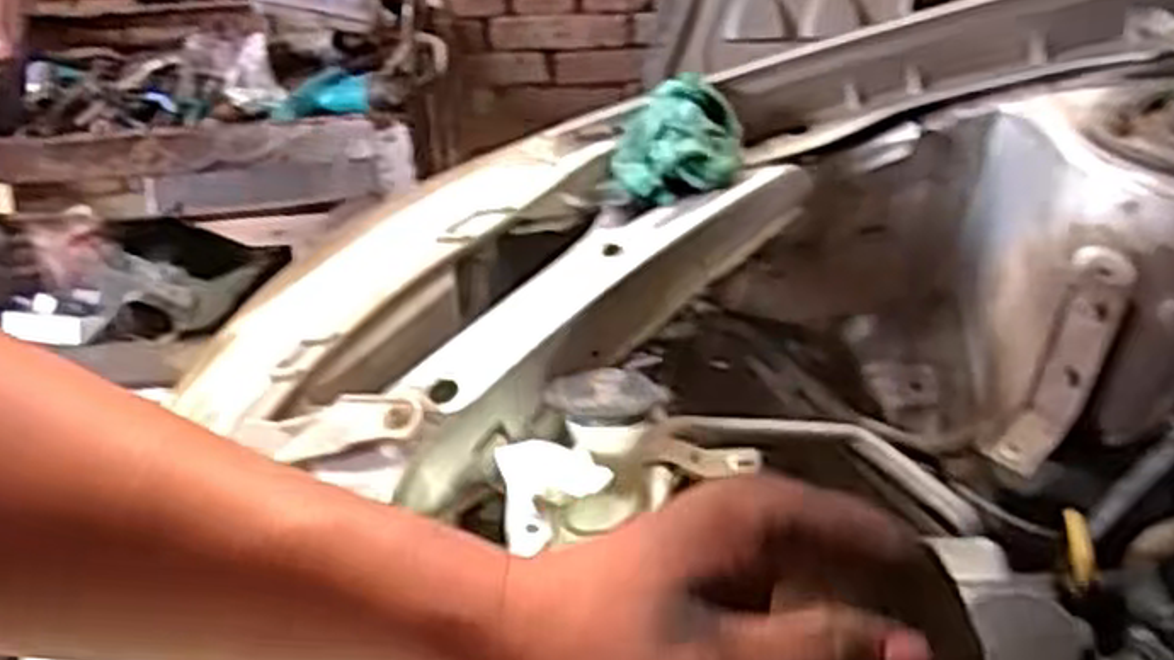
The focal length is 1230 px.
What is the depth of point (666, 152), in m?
0.734
